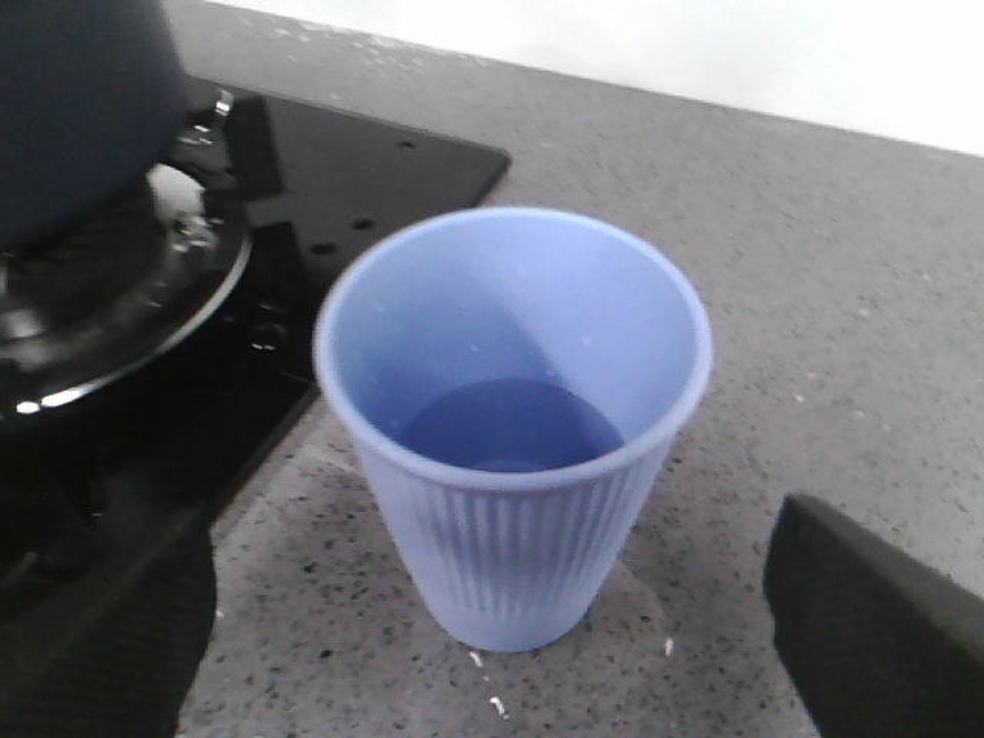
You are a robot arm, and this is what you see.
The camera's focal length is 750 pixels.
In the camera picture, the jaws need to travel toward the light blue cup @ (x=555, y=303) by going up.
Along the tool axis, the light blue cup sits beyond the tool tip by 9.6 cm.
The horizontal offset in the image from the tool tip to the light blue cup is 1.6 cm to the right.
